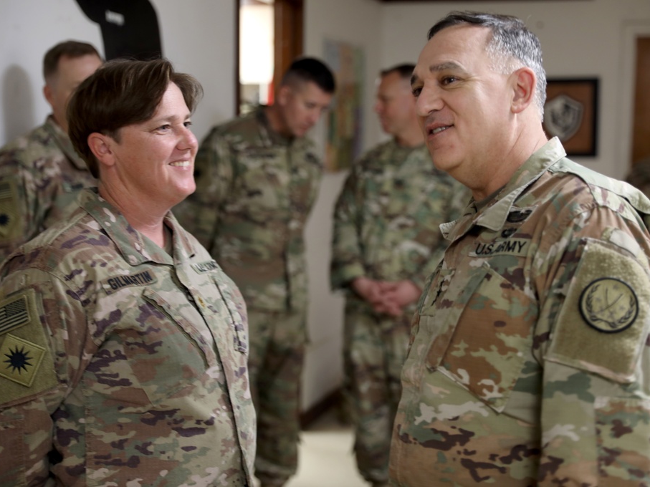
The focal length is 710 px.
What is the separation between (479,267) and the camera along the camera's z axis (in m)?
1.28

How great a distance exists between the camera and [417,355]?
4.48 feet

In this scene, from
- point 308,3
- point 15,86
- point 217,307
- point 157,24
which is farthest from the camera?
point 308,3

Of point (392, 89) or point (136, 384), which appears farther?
point (392, 89)

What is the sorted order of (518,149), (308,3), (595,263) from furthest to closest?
(308,3) > (518,149) > (595,263)

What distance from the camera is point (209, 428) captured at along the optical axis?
59.1 inches

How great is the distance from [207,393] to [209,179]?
5.33 ft

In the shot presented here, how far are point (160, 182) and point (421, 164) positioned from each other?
6.09 ft

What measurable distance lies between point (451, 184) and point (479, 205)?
1.76 metres

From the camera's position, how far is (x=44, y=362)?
1356 mm

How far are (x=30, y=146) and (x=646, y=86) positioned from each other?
4.70 metres

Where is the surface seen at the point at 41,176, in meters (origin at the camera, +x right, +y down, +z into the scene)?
(-0.90, -0.21, 2.27)

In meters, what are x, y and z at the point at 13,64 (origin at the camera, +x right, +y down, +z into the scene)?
(-1.01, -0.58, 2.32)

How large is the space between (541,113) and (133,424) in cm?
102

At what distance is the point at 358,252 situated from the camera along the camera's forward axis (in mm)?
3295

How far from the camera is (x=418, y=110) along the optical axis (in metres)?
1.41

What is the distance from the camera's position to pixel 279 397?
10.5 feet

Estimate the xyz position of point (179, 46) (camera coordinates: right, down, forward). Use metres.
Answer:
(-0.62, -0.85, 3.07)

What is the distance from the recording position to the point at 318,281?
4578mm

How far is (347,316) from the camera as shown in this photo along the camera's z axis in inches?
131

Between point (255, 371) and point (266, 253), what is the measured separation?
1.68 feet

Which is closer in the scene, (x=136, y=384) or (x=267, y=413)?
(x=136, y=384)

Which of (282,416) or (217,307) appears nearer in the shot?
(217,307)
